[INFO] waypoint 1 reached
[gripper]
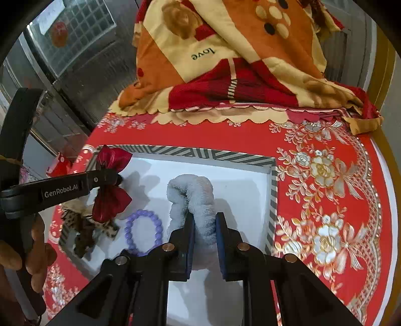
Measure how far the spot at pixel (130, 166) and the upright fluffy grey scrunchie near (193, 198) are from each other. 18.8cm.
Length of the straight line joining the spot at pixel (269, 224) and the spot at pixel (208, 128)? 19.2cm.
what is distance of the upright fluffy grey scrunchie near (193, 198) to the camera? 12.7cm.
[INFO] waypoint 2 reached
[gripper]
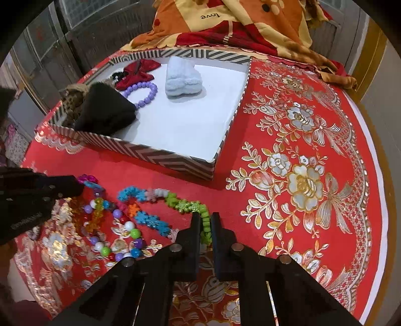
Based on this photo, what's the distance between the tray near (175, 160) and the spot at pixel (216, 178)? 4.4cm.
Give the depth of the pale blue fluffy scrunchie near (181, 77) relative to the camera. 16.8cm.
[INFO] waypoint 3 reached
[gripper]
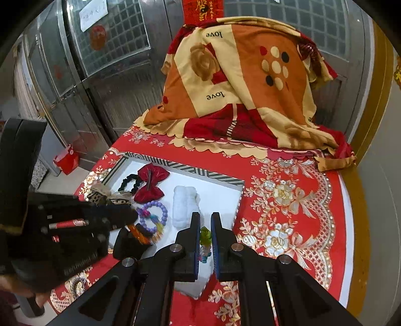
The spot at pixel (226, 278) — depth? 6.7cm.
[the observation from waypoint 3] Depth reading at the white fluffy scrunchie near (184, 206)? 27.0cm.
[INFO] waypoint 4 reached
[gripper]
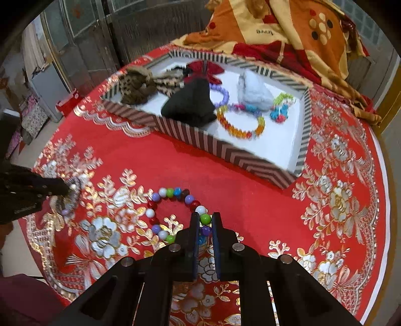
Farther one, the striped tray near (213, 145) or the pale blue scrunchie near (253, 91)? The pale blue scrunchie.
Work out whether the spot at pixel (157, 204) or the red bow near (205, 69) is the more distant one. The red bow near (205, 69).
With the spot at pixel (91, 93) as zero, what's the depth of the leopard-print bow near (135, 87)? -3.8cm.
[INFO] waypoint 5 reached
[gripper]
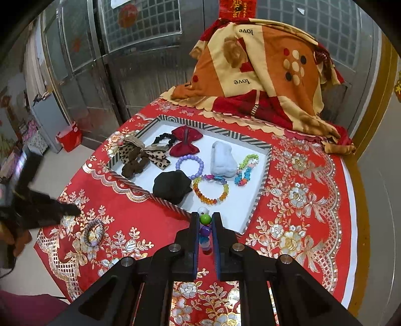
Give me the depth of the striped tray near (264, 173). 30.1cm.
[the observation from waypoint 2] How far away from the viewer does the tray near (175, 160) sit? 12.6cm.
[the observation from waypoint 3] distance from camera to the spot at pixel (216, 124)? 43.1cm.
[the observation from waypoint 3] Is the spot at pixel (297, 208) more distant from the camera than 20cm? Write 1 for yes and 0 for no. 1
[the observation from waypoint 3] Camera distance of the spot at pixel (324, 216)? 24.9cm.
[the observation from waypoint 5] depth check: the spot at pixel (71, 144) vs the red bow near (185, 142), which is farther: The spot at pixel (71, 144).
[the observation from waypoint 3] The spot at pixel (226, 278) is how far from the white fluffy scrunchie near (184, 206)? 20.7cm.
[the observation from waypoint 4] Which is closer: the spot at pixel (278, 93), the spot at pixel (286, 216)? The spot at pixel (286, 216).
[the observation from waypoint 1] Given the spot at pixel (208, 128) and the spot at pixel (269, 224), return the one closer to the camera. The spot at pixel (269, 224).
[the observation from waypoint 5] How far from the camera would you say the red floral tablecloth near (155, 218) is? 27.5cm.
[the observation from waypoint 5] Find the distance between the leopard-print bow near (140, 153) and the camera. 34.9cm.
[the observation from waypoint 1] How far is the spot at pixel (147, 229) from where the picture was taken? 19.9cm.
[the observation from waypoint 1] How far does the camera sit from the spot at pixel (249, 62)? 25.5cm.
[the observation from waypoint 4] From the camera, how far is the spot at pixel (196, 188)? 16.9cm.
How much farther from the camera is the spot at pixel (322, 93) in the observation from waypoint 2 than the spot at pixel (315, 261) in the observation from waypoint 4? 8.8cm.
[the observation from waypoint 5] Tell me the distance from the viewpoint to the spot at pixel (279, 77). 41.6cm.
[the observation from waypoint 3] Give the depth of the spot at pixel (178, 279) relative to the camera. 6.6cm.
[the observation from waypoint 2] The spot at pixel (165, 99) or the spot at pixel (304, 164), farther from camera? The spot at pixel (165, 99).
